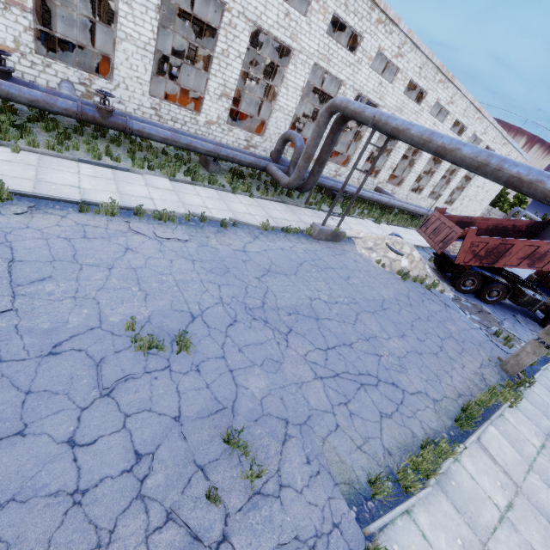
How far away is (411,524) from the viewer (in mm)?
4223

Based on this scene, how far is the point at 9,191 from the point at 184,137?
7.73 metres

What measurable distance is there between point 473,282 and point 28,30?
22.9 m

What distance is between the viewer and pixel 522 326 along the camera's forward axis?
1412cm

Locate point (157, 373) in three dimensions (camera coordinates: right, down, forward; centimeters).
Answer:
(-194, 163, 456)

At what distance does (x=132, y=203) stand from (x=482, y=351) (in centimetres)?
1305

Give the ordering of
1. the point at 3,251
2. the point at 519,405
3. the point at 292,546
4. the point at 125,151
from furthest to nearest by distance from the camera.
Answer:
the point at 125,151
the point at 519,405
the point at 3,251
the point at 292,546

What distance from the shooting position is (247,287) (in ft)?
24.5

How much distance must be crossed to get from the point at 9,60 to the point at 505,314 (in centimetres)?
2600

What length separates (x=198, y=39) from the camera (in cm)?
2819

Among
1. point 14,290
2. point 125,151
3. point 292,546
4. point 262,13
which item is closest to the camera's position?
point 292,546

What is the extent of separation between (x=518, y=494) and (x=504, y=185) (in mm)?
7587

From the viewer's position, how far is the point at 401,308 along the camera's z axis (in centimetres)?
1016

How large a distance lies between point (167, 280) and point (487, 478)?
25.9 feet

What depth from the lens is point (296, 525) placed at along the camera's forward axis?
3646 mm

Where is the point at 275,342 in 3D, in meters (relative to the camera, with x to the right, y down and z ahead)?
(0.01, 1.52, 6.21)

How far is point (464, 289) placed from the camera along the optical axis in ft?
46.5

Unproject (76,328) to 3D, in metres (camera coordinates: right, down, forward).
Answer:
(-3.33, 0.90, 4.62)

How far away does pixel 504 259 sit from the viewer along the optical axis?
511 inches

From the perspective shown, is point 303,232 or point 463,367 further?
point 303,232

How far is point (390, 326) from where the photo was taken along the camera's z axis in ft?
28.8

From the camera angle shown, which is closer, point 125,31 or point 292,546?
point 292,546

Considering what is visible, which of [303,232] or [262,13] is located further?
[262,13]
